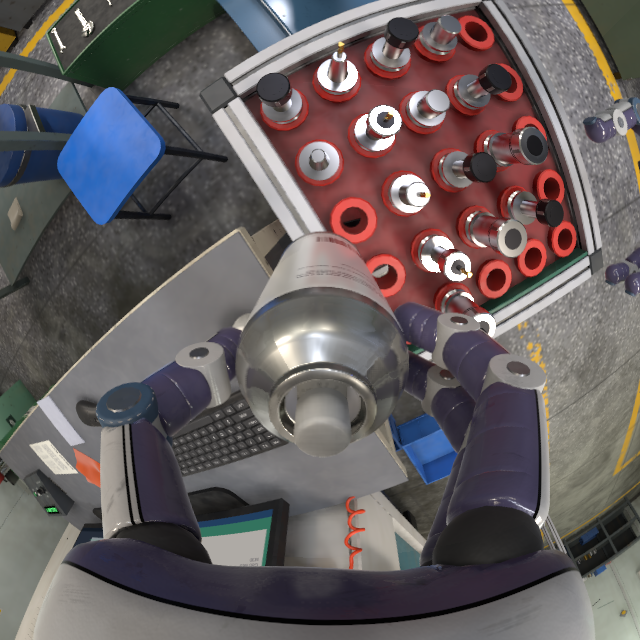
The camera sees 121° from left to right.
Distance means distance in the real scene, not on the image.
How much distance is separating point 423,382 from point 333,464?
525mm

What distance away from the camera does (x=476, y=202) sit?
0.356m

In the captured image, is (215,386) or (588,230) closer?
(215,386)

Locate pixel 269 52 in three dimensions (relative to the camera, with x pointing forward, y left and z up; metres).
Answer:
(0.257, 0.060, 0.318)

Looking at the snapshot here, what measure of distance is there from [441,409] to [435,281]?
0.340 meters

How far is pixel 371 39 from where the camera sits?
26.8 centimetres

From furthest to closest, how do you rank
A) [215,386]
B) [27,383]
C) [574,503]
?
[574,503], [27,383], [215,386]

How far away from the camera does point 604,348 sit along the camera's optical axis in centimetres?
127.1

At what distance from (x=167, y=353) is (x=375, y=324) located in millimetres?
464

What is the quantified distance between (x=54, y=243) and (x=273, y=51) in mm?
1518

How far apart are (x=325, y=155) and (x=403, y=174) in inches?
4.75

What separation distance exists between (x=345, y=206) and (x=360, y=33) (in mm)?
231

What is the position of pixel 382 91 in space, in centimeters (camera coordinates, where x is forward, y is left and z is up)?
(30.1, -7.9, 28.9)

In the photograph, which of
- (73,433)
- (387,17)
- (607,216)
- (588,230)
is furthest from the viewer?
(607,216)

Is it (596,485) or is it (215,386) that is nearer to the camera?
(215,386)

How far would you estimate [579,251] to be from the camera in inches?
14.07

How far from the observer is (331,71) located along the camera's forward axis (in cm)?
24.7

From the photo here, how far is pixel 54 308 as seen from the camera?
1.220m

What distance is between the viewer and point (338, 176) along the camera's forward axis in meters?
0.337

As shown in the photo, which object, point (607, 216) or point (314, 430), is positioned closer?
point (314, 430)

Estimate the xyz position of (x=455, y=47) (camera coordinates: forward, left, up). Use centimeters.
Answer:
(26.2, -18.4, 37.0)

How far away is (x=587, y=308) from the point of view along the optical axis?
1170 millimetres

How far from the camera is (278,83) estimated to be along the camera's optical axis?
223mm
